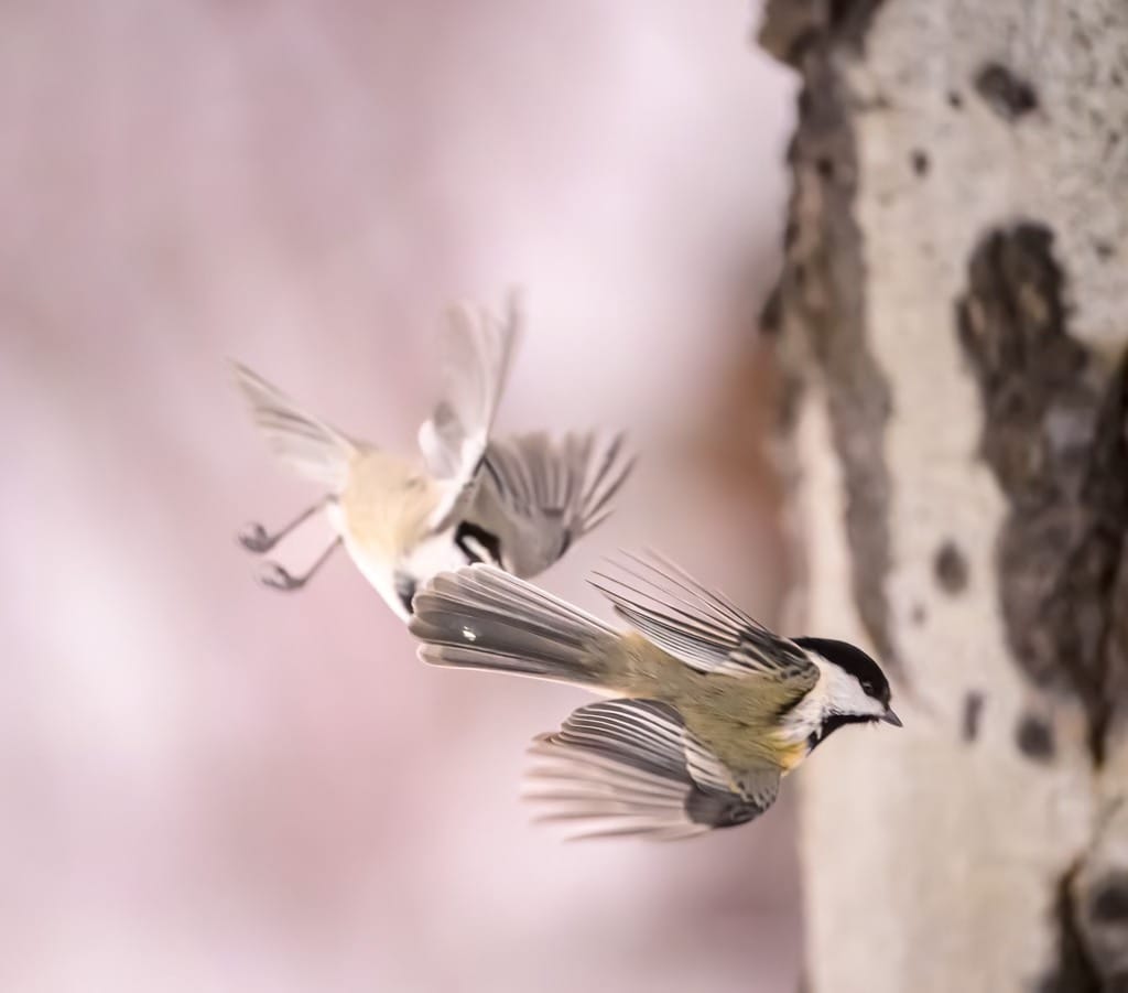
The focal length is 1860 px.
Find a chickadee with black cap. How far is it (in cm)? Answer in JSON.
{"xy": [662, 694], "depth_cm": 46.1}
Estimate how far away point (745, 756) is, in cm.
46.5
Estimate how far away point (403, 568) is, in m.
0.48
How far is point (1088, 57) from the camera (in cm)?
66.2
